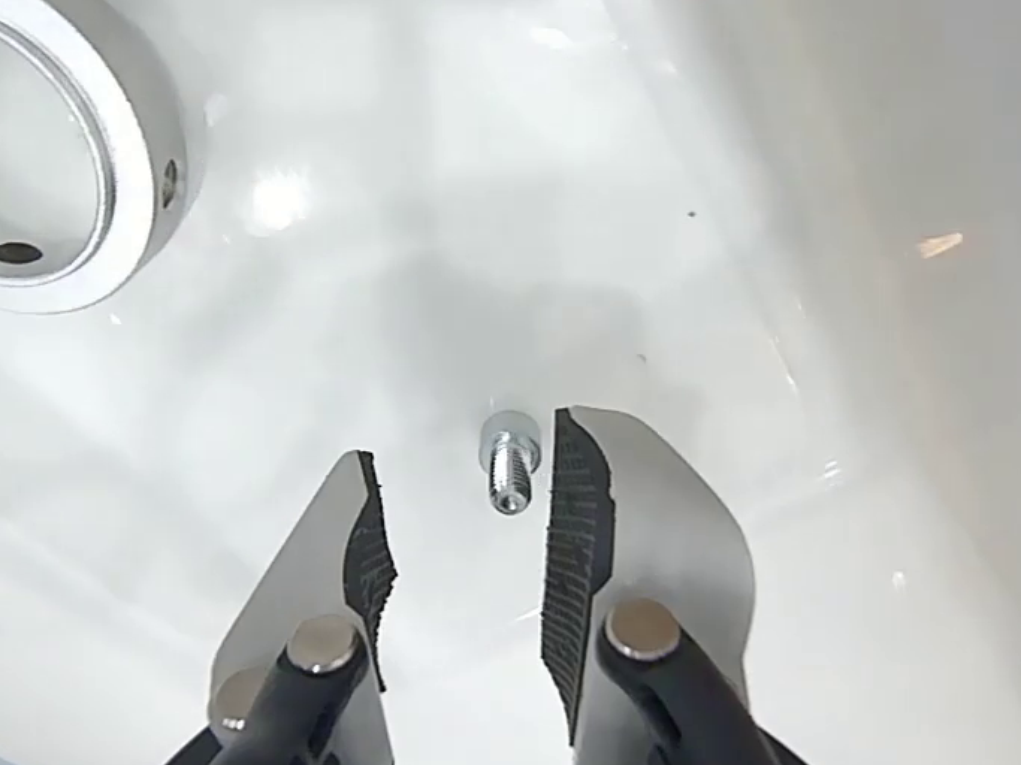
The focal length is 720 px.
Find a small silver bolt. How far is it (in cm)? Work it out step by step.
Position in the image: (506, 477)
Edges: (511, 411), (511, 516)
Size in pixels = 516 − 411 = 105 px
Real size ≈ 2.1 cm
Depth = focal length × real size / size in pixels = 720 × 2.1 / 105 = 14.4 cm
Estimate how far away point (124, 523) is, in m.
0.161
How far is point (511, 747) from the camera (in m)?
0.220
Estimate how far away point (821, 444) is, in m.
0.147
